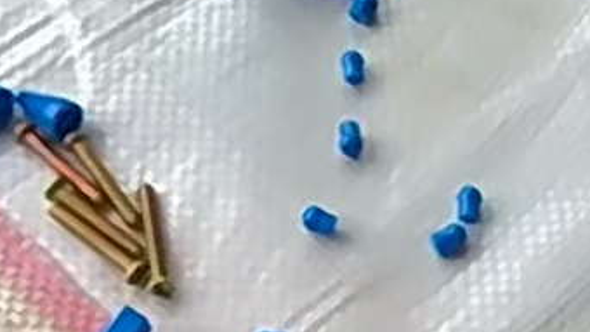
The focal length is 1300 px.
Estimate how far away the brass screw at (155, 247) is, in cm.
28.2
